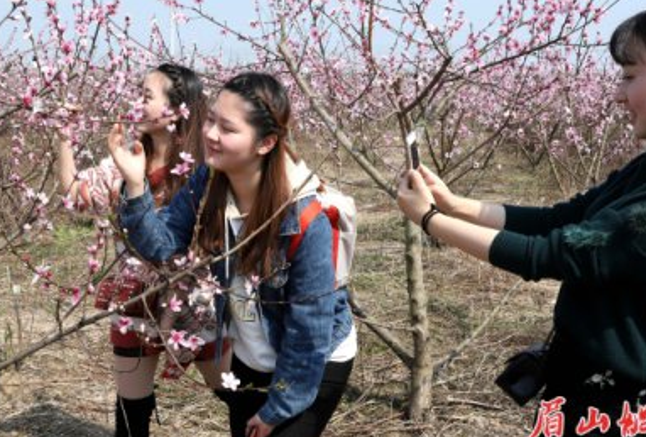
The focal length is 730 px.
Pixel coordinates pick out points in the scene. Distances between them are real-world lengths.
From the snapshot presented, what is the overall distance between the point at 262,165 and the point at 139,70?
2159 mm

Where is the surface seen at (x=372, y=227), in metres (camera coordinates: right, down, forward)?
(0.47, 0.09, 7.07)

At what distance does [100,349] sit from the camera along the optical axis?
4094mm

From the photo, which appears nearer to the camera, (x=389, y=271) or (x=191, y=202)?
(x=191, y=202)

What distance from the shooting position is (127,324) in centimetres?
225

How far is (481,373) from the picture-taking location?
155 inches

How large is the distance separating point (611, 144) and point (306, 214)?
27.3 ft

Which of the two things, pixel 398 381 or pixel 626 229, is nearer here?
pixel 626 229

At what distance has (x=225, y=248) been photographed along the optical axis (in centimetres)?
205

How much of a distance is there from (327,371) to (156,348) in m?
0.59

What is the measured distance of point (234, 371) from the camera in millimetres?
2202

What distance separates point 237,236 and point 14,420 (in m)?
1.86

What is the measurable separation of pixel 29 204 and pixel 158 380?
1986 millimetres

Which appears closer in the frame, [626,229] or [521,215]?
[626,229]

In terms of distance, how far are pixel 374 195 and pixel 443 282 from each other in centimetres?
329

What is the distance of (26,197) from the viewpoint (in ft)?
6.47

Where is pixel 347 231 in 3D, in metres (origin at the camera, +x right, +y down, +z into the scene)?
(0.07, 0.03, 2.07)

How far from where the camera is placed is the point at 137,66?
399cm

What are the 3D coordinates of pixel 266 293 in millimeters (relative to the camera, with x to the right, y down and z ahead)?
(-157, 207, 2019)

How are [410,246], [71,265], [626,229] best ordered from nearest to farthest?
[626,229], [410,246], [71,265]

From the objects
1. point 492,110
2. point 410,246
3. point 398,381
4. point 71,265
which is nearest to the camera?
point 410,246

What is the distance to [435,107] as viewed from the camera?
3.67 m

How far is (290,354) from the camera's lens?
6.28 ft
